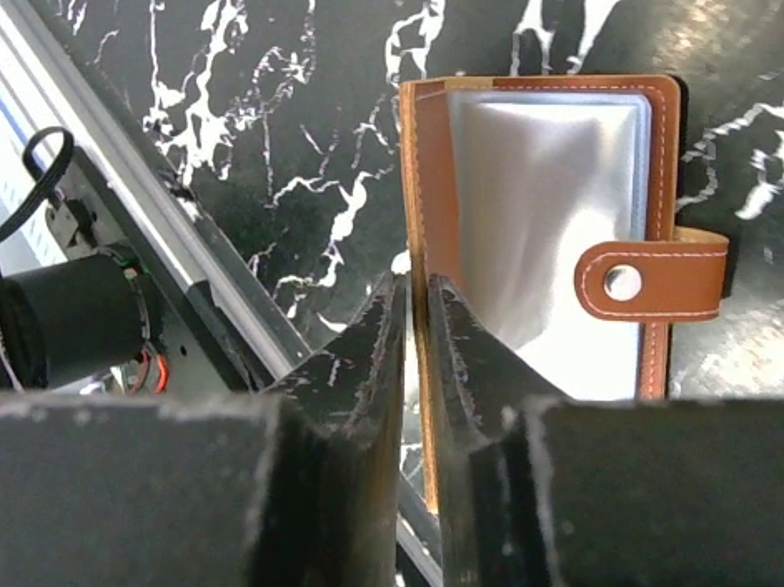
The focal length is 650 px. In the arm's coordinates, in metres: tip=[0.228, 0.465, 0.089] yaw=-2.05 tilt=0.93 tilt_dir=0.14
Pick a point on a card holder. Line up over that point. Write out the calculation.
Card holder: pixel (540, 177)
Where the gripper would land: (524, 254)
Gap right in the image ~ 0.003 m
Gap up in the image ~ 0.023 m
Image right, in the arm's axes = (cos(yaw), sin(yaw)) = (cos(-2.05), sin(-2.05)) = (-0.461, -0.887)
Image up, in the arm's axes = (-sin(yaw), cos(yaw)) = (0.887, -0.461)
Move = gap right * image right + gap up * image up = 0.003 * (-0.461, -0.887) + 0.023 * (0.887, -0.461) = (0.019, -0.013) m
Target = tip + move = (0.228, 0.465) + (0.019, -0.013) = (0.247, 0.452) m
Distance to move = sqrt(0.019**2 + (-0.013)**2) = 0.023 m
Lined up before moving (within 0.02 m)? 0.023 >= 0.02, so no
